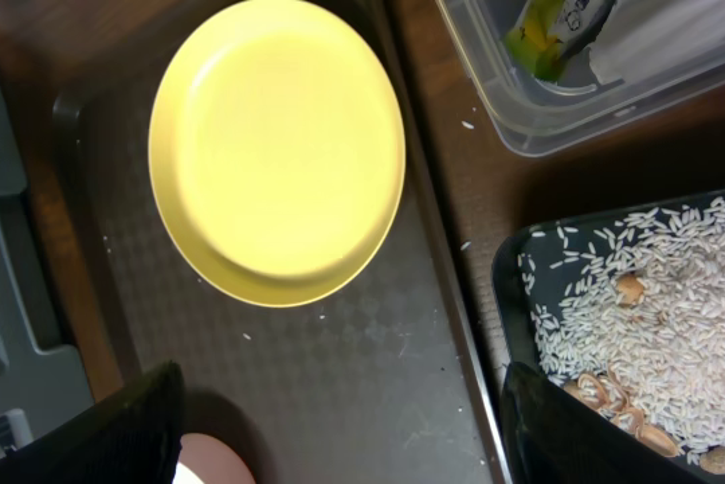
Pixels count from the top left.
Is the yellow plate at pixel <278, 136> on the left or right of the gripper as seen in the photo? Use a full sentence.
In this image, the yellow plate at pixel <278, 136> sits on the gripper's left.
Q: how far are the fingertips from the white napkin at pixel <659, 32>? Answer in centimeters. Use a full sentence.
The white napkin at pixel <659, 32> lies roughly 17.8 cm from the fingertips.
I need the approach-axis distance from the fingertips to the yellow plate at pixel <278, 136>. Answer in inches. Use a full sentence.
Ignoring sideways offset, the yellow plate at pixel <278, 136> is ahead of the fingertips along the gripper's axis by 8.2 in.
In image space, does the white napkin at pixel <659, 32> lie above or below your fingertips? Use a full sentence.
The white napkin at pixel <659, 32> appears above the fingertips in the photo.
